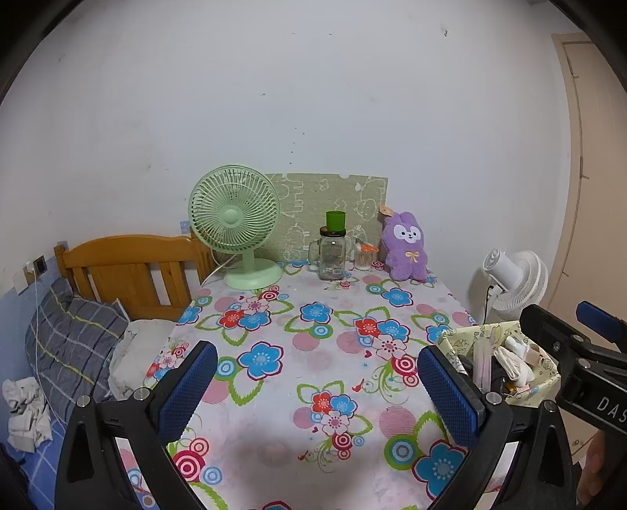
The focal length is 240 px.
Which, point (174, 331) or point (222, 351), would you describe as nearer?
point (222, 351)

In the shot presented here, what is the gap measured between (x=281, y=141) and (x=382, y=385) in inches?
26.31

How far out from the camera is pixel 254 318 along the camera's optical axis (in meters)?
0.514

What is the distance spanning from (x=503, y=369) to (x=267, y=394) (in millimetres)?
372

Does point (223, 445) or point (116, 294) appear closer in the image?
point (223, 445)

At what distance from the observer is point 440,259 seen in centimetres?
82.3

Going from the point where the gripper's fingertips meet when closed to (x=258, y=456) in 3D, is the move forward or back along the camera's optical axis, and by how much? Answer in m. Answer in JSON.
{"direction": "forward", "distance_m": 0.110}

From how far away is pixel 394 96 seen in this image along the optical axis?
570 mm

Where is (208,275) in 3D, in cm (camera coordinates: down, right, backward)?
(0.6, -36.0, -75.5)

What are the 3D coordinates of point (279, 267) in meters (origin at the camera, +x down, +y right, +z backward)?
(-0.020, -0.107, -0.715)

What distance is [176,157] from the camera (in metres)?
0.615

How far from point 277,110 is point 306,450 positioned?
0.790 m

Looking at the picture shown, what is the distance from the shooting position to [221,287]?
0.631m

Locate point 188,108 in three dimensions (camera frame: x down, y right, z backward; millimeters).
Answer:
(-520, -401, -545)

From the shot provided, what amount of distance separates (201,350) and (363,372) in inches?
13.31

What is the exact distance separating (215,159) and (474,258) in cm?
101.6

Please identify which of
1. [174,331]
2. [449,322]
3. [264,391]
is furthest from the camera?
[449,322]

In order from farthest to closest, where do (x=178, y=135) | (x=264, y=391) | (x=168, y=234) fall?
(x=168, y=234), (x=178, y=135), (x=264, y=391)

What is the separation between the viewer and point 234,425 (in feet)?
0.924

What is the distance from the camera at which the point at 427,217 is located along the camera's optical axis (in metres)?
0.752

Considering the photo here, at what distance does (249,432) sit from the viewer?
0.274 meters

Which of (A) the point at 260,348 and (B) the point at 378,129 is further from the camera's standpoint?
(B) the point at 378,129

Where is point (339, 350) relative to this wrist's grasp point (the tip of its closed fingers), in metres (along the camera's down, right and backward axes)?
(0.107, 0.043, -0.299)

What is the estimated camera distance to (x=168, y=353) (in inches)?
15.49

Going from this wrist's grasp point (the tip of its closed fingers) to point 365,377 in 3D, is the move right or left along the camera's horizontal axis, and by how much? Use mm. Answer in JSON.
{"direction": "right", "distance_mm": 82}

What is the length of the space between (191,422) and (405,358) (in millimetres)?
379

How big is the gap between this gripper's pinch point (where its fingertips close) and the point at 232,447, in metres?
0.256
